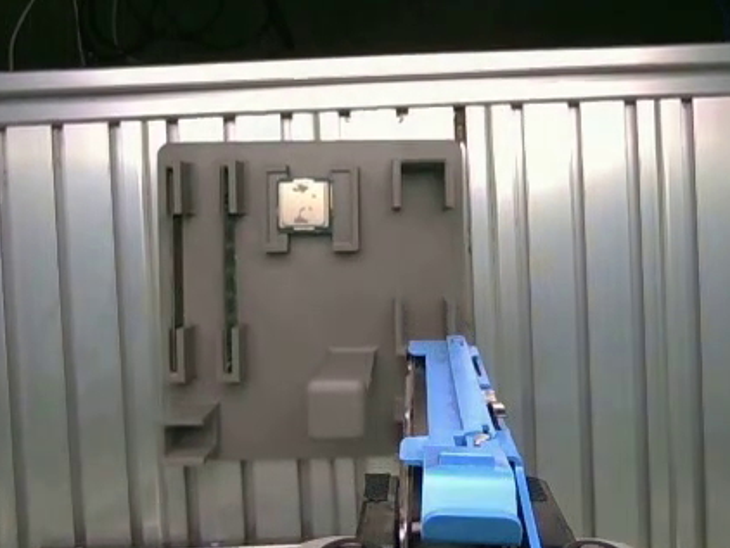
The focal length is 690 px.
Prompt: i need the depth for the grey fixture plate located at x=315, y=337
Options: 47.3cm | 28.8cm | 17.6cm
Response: 47.3cm

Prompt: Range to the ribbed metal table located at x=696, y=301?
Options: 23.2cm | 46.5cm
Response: 46.5cm

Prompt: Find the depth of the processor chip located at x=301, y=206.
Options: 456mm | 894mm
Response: 456mm

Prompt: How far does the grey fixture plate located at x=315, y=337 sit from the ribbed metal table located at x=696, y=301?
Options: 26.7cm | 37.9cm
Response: 26.7cm

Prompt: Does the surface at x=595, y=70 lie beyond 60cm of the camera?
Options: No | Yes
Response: No

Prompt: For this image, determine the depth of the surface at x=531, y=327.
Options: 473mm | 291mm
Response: 473mm

